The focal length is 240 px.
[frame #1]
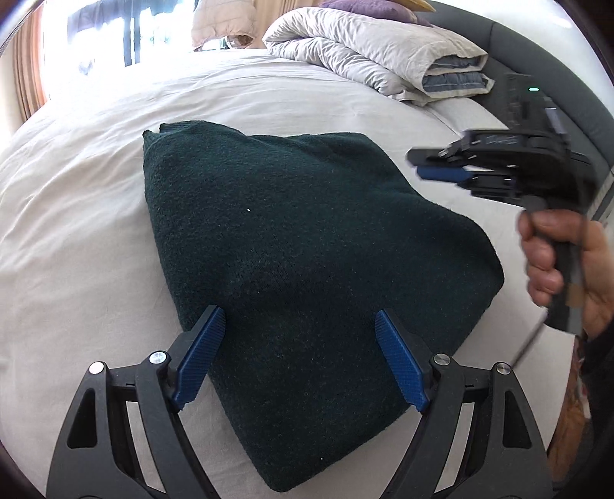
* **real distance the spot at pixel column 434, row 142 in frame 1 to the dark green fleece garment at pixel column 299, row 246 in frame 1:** 50.0 cm
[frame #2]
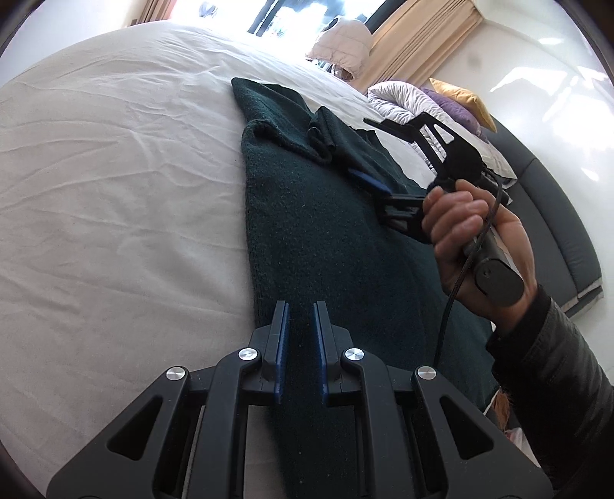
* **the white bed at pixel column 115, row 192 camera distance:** 10.3 cm
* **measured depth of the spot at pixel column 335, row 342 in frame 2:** 8.6 cm
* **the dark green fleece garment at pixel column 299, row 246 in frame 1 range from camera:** 13.1 cm
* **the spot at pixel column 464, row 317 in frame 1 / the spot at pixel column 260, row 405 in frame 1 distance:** 14.1 cm
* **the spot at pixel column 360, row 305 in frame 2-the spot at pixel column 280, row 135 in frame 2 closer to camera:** the spot at pixel column 360, row 305 in frame 2
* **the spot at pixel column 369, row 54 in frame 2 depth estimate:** 164.3 cm
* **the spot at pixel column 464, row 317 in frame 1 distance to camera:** 13.2 cm
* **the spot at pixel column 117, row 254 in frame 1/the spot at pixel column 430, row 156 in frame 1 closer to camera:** the spot at pixel column 117, row 254 in frame 1
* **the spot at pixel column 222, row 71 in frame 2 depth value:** 29.3 cm
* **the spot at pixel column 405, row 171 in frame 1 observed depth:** 31.1 cm
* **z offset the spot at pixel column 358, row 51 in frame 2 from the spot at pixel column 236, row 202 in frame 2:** 135.1 cm
